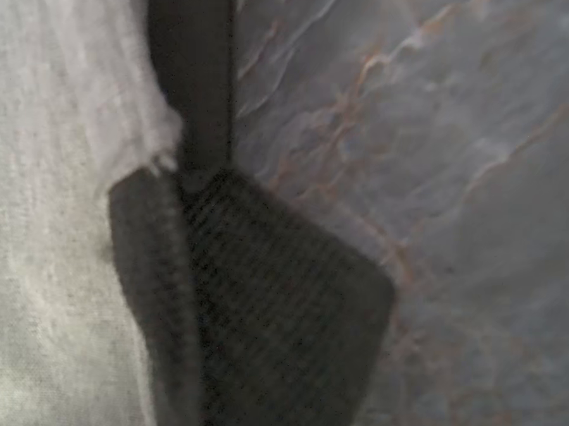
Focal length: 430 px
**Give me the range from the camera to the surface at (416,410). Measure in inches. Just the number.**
3.7

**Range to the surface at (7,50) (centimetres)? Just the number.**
6.7

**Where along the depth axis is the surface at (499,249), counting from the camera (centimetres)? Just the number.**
8.3

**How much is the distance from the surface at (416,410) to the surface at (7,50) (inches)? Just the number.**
4.0

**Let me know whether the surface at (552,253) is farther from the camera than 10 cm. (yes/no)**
no

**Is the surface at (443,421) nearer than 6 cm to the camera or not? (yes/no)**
no

